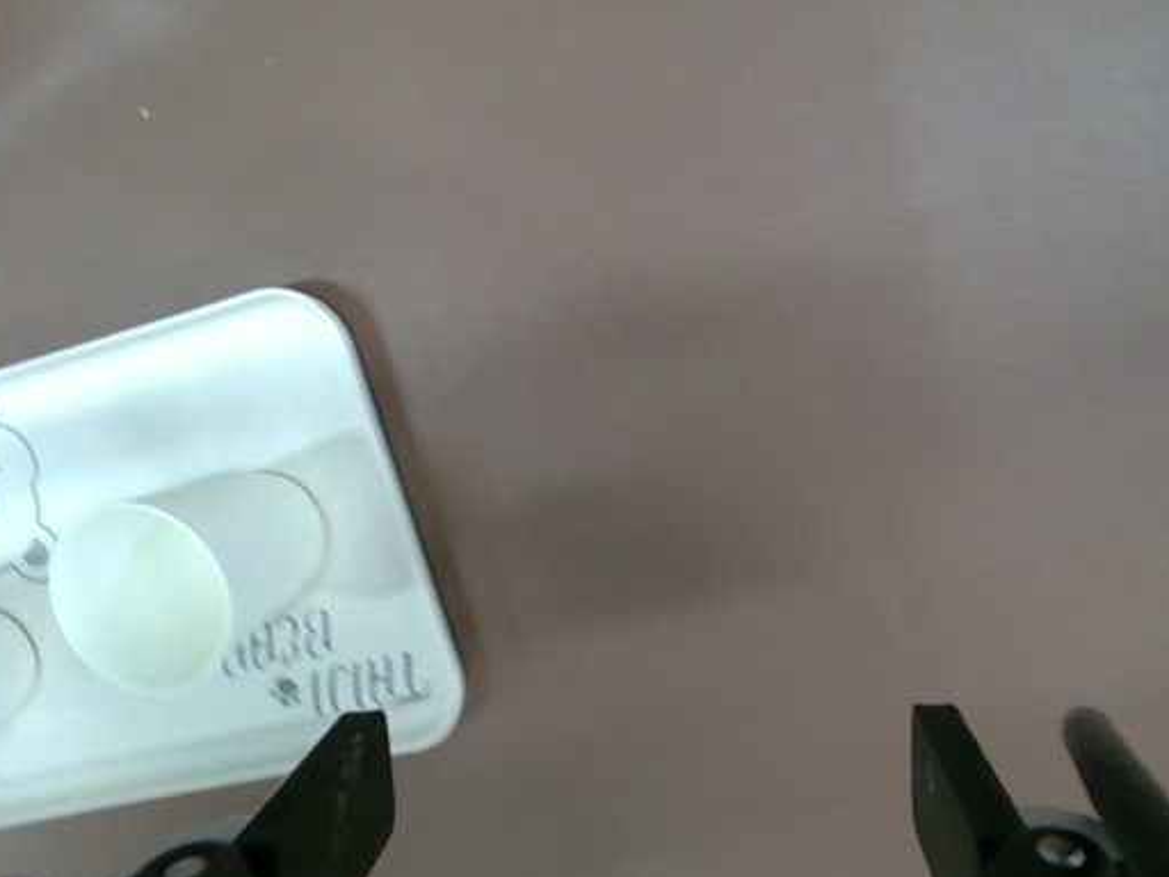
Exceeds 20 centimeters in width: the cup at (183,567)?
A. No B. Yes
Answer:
A.
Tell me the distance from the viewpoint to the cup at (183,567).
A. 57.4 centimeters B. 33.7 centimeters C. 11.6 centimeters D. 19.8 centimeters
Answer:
B.
